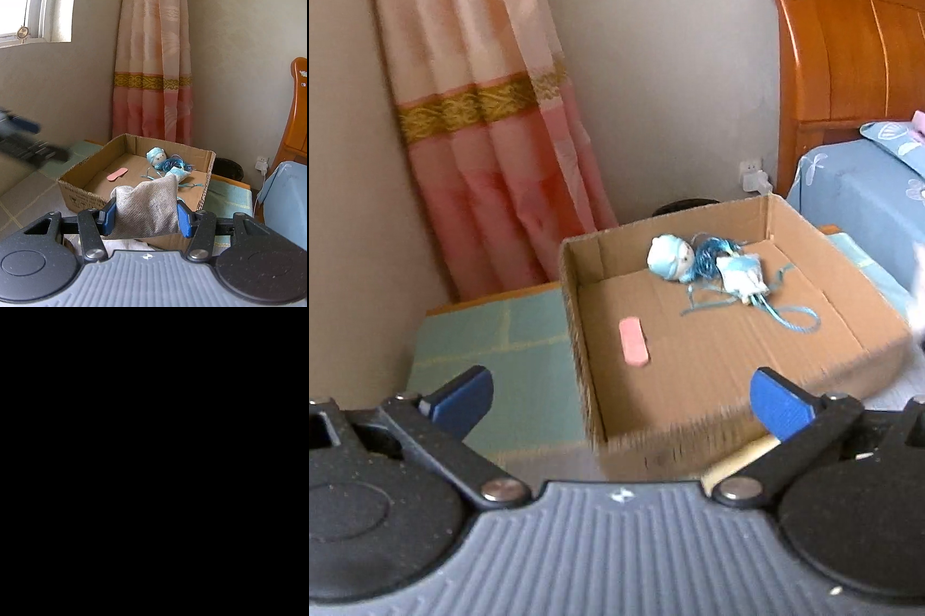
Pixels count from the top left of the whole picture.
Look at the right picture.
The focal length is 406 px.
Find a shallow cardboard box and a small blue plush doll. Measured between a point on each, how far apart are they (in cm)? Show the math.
Shallow cardboard box: at (735, 383), depth ≈ 31.4 cm
Small blue plush doll: at (673, 258), depth ≈ 40.5 cm
Gap across the image ≈ 11.3 cm
Depth gap = 40.5 - 31.4 = 9.1 cm
Total distance = √(gap across the image² + depth gap²) = √(11.3² + 9.1²) = 14.5 cm
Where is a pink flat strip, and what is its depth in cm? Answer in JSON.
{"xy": [635, 342], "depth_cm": 36.4}
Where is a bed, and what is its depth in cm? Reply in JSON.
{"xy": [898, 214], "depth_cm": 70.9}
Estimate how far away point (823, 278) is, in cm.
36.8
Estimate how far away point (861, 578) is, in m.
0.035
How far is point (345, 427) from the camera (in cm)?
6.9
